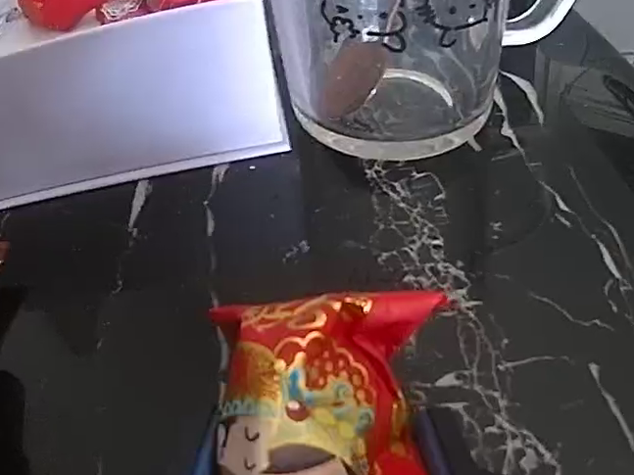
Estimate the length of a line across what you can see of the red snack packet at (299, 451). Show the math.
True size: about 3.5 cm
Opposite edges: (218, 455), (415, 447)
Size in pixels = sqrt((415 - 218)^2 + (455 - 447)^2) = 197 px
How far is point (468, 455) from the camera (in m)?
0.095
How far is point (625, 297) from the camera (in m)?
0.152
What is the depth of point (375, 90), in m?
0.173
